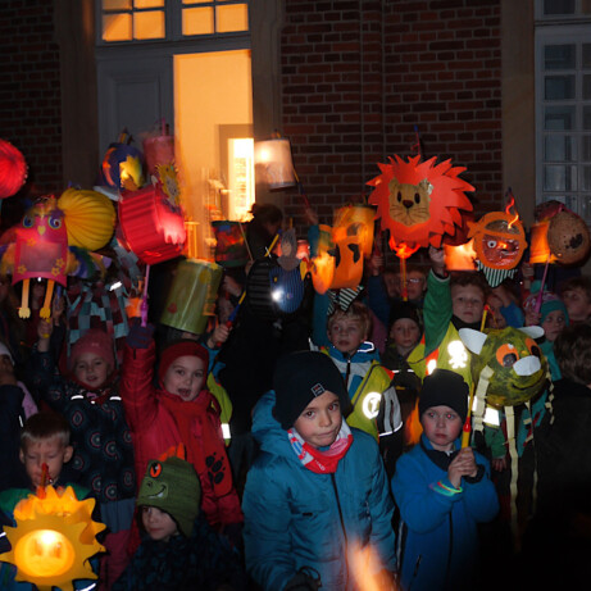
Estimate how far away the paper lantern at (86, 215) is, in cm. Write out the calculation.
Edges: (90, 189), (90, 251)
Actual size ≈ 29.8 cm
Size in pixels = 251 − 189 = 62 px
Focal length ≈ 850 px
Distance = focal length × actual size / size in pixels = 850 × 29.8 / 62 = 408.5 cm
